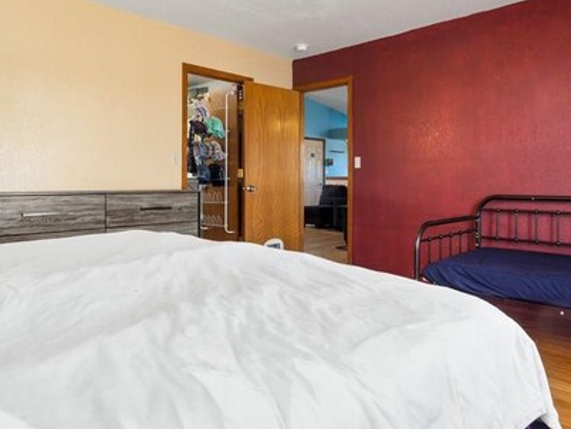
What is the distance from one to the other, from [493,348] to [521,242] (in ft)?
8.26

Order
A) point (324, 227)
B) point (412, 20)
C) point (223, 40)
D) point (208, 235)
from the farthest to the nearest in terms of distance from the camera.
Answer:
point (324, 227), point (208, 235), point (223, 40), point (412, 20)

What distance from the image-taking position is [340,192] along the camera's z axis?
771 centimetres

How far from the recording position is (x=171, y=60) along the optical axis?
3714 mm

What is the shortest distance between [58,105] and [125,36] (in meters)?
0.76

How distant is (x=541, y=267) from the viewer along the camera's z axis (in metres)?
2.37

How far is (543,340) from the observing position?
2.58 metres

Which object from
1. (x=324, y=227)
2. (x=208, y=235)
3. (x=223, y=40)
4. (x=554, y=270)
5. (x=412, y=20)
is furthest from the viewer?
(x=324, y=227)

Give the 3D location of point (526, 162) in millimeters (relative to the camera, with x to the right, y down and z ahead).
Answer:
(1779, -382, 2985)

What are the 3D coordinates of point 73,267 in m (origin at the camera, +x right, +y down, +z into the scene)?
(-0.59, 0.14, 1.34)

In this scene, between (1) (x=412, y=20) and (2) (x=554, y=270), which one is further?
(1) (x=412, y=20)

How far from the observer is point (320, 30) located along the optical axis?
3.68m

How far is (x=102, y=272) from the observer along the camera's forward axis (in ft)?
4.15

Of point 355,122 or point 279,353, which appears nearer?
point 279,353

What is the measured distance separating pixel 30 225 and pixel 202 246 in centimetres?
171

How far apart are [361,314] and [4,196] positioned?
255 cm

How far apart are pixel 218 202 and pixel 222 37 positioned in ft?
6.27

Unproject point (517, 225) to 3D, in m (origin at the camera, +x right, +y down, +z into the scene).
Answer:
(1.74, 0.08, 3.06)

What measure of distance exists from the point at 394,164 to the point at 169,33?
2.24m

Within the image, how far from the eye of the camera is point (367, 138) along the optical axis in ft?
13.3

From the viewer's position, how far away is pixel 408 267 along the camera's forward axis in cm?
383

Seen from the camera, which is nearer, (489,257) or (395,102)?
(489,257)

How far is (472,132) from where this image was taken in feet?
10.7
